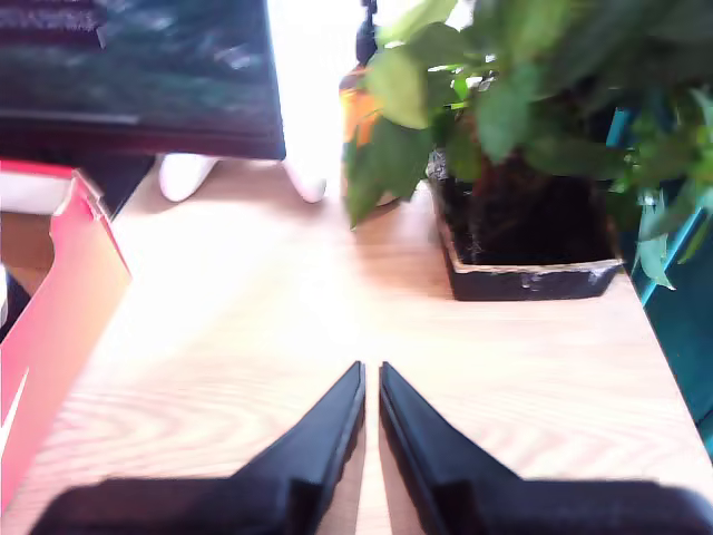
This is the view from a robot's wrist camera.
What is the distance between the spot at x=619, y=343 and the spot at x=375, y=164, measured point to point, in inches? 8.6 inches
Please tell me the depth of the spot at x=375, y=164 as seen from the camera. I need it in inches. 13.4 inches
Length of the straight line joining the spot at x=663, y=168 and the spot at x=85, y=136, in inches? 14.6 inches
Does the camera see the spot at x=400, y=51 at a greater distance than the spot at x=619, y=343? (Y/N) N
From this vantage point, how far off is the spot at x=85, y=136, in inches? 13.9 inches
